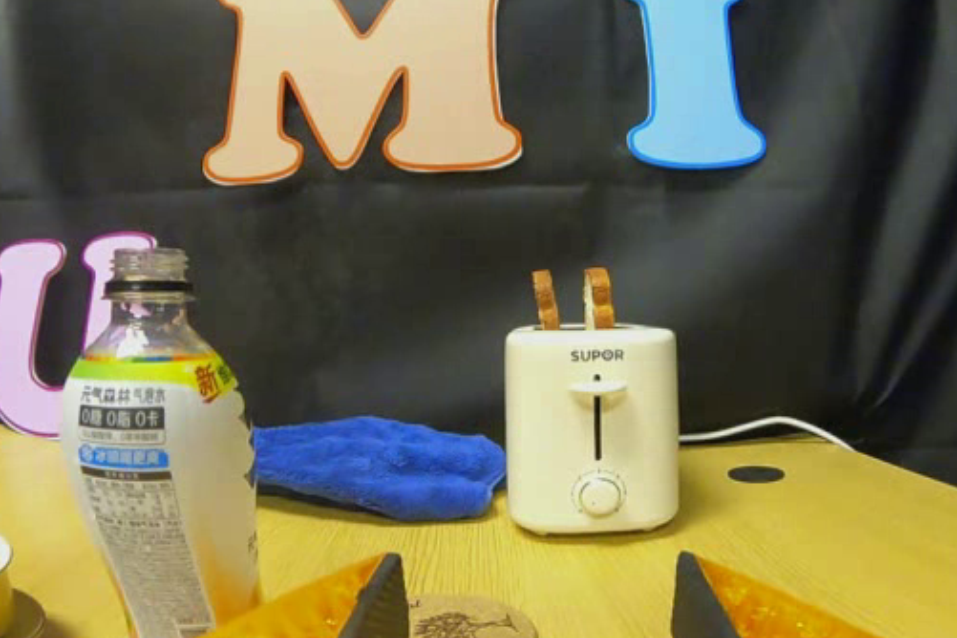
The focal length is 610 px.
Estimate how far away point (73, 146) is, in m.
0.702
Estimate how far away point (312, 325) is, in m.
0.789
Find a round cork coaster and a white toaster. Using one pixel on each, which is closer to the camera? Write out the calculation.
Round cork coaster: at (470, 635), depth ~ 31.8 cm
White toaster: at (591, 377), depth ~ 50.0 cm
Depths: 31.8 < 50.0
Answer: round cork coaster
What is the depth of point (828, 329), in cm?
80.7
